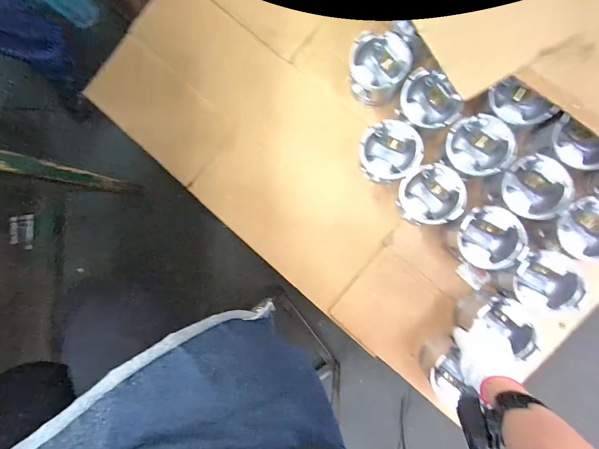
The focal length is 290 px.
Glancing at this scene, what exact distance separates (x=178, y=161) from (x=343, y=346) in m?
0.655

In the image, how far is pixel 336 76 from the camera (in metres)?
0.670

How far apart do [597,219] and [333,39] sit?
0.621m

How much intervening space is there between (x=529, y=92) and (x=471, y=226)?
0.862ft

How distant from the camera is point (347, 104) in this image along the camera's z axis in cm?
61.8

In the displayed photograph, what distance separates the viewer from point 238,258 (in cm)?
82.7

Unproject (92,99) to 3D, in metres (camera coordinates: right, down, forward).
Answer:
(-0.504, -0.302, 0.701)

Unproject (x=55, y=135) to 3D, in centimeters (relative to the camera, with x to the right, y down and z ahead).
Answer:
(-72.0, -26.3, 85.2)

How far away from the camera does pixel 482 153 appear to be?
1.823 feet

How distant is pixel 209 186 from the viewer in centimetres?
69.5

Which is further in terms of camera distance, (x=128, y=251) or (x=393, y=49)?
(x=128, y=251)

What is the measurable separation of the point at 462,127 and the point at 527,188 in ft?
0.537

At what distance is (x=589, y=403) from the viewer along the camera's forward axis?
2.081 feet

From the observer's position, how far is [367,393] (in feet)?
2.465

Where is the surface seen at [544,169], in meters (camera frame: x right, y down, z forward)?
(0.430, -0.097, 0.508)

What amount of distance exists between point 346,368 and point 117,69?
950 millimetres

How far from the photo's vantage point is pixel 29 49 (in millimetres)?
777

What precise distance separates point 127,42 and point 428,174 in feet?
2.451

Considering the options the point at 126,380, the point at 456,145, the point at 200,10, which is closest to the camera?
the point at 126,380

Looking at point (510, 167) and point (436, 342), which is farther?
point (436, 342)

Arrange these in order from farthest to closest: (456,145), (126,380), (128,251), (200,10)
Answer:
(128,251), (200,10), (456,145), (126,380)

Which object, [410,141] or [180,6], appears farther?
[180,6]

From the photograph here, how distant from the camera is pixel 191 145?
2.398ft
